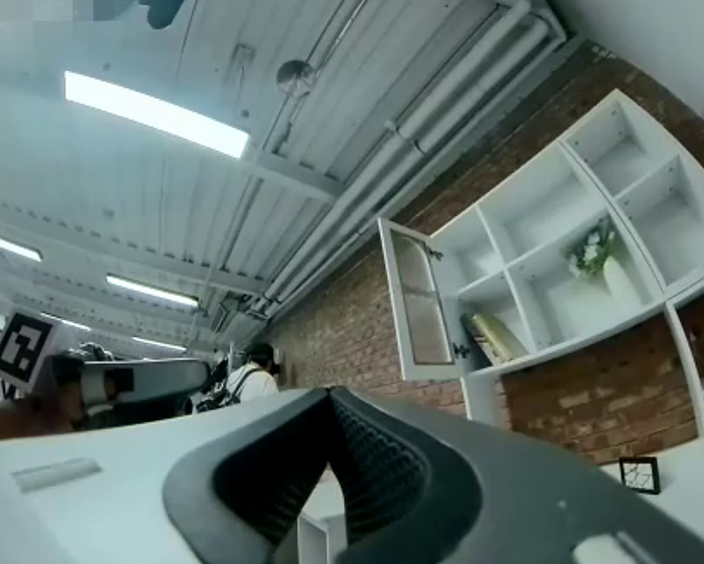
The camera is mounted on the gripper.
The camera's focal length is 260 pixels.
Question: What's the camera's distance to the open shelves at (557, 263)?
1: 0.51 m 2: 0.18 m 3: 0.30 m 4: 0.87 m
Answer: 4

Question: What's the camera's distance to the spot at pixel (300, 270)?
1: 4.27 m 2: 1.50 m 3: 0.89 m 4: 2.53 m
Answer: 4

Question: What's the camera's distance to the spot at pixel (327, 163)?
1: 1.90 m 2: 2.91 m
Answer: 1

